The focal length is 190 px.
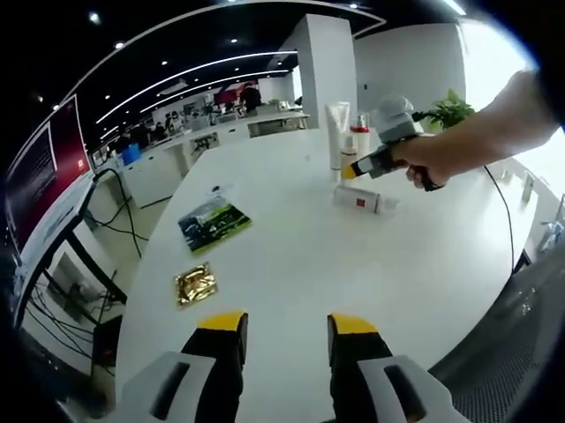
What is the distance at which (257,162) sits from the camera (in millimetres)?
598

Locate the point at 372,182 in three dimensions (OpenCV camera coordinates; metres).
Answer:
(0.198, -0.114, 0.407)

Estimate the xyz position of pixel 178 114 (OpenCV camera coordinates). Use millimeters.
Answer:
(-3253, -3422, 3969)

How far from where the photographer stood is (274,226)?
31.4 centimetres

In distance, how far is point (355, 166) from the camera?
0.310m

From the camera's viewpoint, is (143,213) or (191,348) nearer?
(191,348)

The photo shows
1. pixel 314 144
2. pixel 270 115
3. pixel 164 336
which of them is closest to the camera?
pixel 164 336

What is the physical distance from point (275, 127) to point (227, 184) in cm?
296.0

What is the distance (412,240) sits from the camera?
0.826 feet

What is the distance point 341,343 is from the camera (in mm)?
75

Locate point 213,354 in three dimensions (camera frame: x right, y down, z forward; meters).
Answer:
(-0.034, 0.056, 0.065)

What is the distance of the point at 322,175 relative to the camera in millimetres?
456

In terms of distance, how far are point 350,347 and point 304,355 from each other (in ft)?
0.354

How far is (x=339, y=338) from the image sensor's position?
3.10 inches

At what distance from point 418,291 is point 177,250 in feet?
1.256

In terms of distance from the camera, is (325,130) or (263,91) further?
(263,91)

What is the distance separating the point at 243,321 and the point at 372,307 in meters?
0.152

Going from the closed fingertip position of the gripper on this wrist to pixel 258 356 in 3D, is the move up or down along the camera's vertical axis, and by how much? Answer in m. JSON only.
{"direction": "down", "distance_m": 0.077}

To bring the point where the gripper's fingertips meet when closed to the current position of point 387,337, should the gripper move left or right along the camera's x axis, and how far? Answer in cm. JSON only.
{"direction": "right", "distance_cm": 10.4}

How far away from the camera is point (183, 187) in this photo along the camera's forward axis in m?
0.533

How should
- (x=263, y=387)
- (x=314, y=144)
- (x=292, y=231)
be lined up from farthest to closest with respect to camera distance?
(x=314, y=144), (x=292, y=231), (x=263, y=387)

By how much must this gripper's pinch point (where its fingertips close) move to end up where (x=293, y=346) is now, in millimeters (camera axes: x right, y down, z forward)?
(7, 67, 37)

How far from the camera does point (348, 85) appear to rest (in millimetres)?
2035

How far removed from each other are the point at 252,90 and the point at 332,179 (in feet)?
12.971

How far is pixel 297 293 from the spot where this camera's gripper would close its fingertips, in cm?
9.1

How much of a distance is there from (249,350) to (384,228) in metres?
0.264

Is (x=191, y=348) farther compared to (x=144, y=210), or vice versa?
(x=144, y=210)
